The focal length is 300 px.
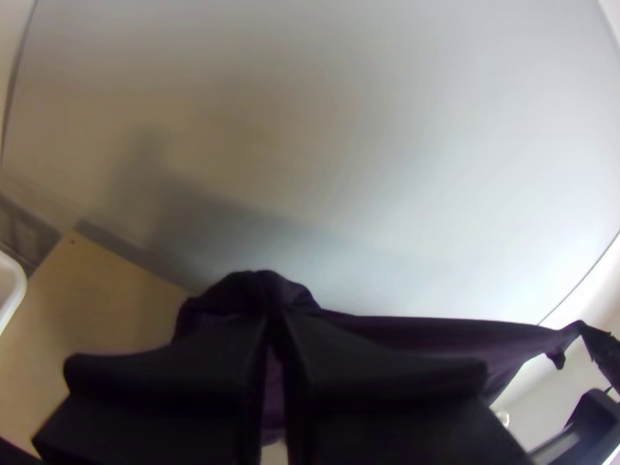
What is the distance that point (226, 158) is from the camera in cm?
51.6

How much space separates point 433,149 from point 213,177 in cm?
42.4

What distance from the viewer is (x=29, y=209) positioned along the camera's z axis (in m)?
0.532

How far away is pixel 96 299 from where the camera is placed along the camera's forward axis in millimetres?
396

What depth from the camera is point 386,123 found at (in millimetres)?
493

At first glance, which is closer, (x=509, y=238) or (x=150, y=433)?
(x=150, y=433)

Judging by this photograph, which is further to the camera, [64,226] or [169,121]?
[64,226]

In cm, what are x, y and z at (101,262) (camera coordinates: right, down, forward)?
(-38.5, 5.5, 45.1)

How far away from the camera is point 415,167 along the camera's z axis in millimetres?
541

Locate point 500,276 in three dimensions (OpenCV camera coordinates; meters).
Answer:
(0.555, 0.122, 0.723)

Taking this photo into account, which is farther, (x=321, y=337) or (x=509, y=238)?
(x=509, y=238)

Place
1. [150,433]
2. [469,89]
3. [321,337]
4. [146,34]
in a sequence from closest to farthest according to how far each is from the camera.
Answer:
[150,433], [321,337], [146,34], [469,89]

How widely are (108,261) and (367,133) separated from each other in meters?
0.534

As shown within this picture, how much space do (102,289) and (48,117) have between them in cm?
41.3

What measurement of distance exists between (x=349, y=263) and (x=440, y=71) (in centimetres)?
44.6

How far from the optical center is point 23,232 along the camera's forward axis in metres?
0.568

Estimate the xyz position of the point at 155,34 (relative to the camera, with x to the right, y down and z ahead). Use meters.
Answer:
(-0.253, -0.346, 0.376)

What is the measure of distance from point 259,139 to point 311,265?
0.999 feet

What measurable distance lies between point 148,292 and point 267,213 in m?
0.278

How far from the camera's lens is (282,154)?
520 millimetres

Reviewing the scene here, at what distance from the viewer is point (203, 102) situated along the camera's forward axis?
455 mm

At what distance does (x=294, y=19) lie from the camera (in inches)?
15.18

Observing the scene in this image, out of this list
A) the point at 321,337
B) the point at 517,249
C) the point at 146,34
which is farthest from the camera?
the point at 517,249
